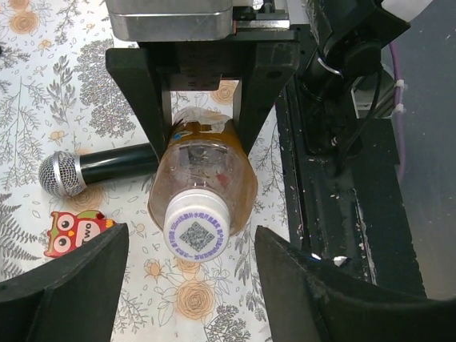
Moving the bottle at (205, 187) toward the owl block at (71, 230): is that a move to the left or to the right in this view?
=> Left.
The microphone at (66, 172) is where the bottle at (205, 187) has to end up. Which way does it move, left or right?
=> Left.
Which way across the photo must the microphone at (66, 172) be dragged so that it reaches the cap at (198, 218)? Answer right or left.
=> Right.
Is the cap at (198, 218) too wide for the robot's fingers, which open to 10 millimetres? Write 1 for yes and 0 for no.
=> 1
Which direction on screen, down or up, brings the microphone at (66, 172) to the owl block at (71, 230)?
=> Down.
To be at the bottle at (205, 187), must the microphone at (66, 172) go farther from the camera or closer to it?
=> Closer.
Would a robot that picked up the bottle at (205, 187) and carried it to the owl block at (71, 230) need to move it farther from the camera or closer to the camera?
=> Farther.
